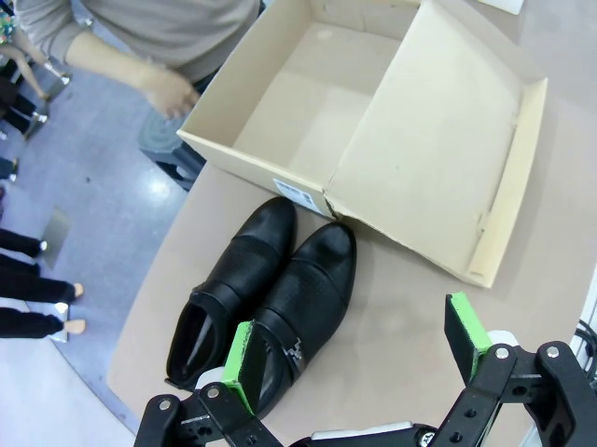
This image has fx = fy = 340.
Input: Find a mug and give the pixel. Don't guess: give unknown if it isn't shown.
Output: unknown
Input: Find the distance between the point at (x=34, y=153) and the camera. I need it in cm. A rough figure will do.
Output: 221
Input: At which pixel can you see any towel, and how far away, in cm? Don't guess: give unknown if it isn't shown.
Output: unknown
